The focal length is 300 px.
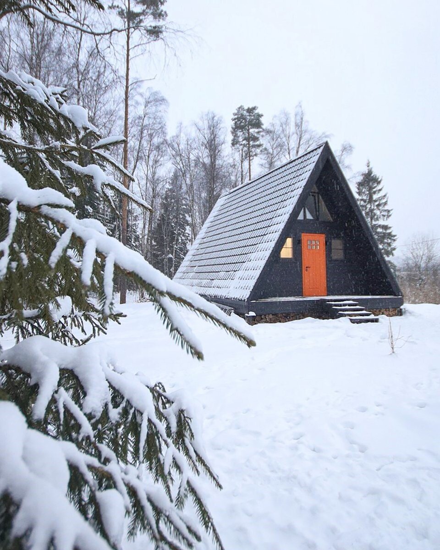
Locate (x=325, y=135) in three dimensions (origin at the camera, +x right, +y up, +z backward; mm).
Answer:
(7522, 9980, -21156)

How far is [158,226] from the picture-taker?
2494 centimetres

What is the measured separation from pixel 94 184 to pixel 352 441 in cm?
284

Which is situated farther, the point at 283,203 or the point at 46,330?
the point at 283,203

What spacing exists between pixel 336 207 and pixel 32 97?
9.19 metres

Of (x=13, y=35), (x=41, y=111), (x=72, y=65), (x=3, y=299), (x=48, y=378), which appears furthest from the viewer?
(x=72, y=65)

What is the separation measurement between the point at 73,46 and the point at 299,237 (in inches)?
292

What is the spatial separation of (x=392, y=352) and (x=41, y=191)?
17.2ft

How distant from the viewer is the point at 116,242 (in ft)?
2.76

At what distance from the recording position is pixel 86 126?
5.85 feet

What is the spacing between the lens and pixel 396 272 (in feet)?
89.0

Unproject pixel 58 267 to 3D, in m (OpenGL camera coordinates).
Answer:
(-0.45, 0.02, -0.83)

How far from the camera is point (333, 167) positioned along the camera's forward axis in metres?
8.53

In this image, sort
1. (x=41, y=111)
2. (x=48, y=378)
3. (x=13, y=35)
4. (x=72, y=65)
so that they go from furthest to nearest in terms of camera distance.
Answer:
(x=72, y=65) > (x=13, y=35) > (x=41, y=111) > (x=48, y=378)

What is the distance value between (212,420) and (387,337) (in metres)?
4.39

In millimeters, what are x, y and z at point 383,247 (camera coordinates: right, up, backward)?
(14868, 2482, -26922)

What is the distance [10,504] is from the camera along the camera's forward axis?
541 millimetres

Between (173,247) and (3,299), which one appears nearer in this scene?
(3,299)

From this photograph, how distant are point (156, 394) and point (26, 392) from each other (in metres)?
0.51

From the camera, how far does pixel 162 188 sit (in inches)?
845

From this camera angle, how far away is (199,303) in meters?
0.83

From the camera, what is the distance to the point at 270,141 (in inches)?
898

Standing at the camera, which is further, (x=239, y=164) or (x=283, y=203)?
(x=239, y=164)
